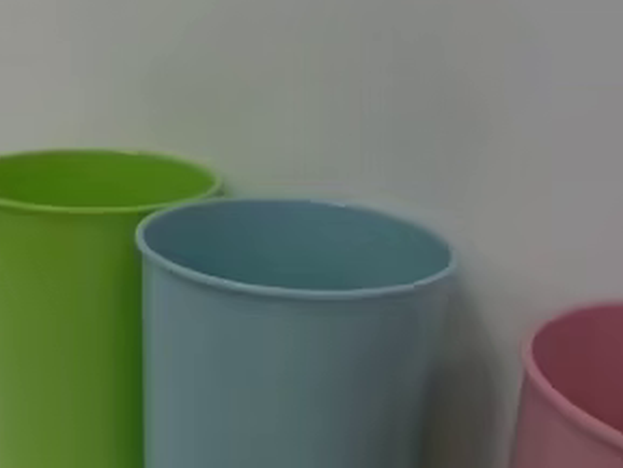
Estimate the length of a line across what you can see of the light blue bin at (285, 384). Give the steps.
Real size ≈ 14.0 cm
Opposite edges: (145, 435), (417, 435)
Apparent size = 417 - 145 = 272 px
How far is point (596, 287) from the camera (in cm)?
42.0
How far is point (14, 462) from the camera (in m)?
0.54
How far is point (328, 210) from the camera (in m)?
0.50
